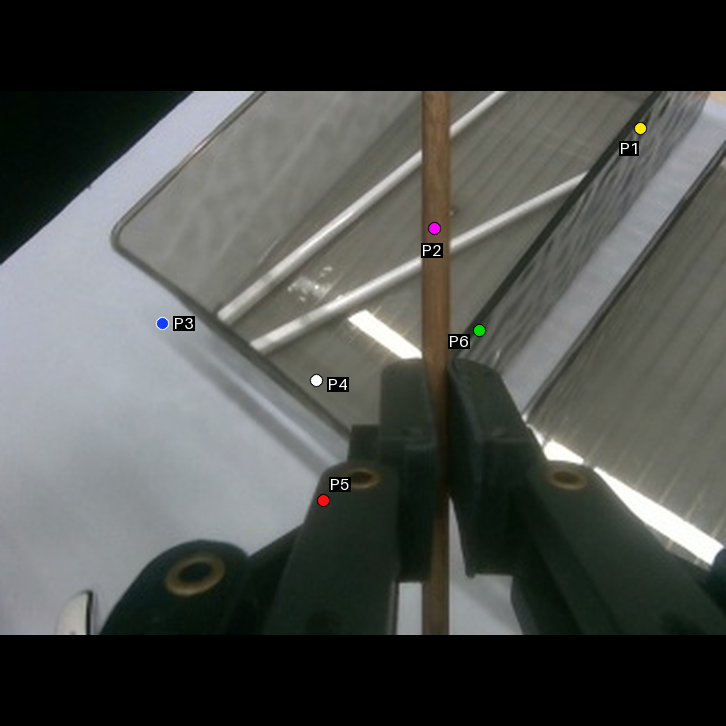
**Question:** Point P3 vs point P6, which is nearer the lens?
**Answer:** point P6

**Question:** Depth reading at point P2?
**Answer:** about 9.0 cm

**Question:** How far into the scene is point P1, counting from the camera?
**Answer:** about 17.6 cm

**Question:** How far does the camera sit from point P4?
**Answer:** about 24.6 cm

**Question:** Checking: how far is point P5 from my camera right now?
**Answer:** about 6.4 cm

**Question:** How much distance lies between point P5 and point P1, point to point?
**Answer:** about 18.7 cm

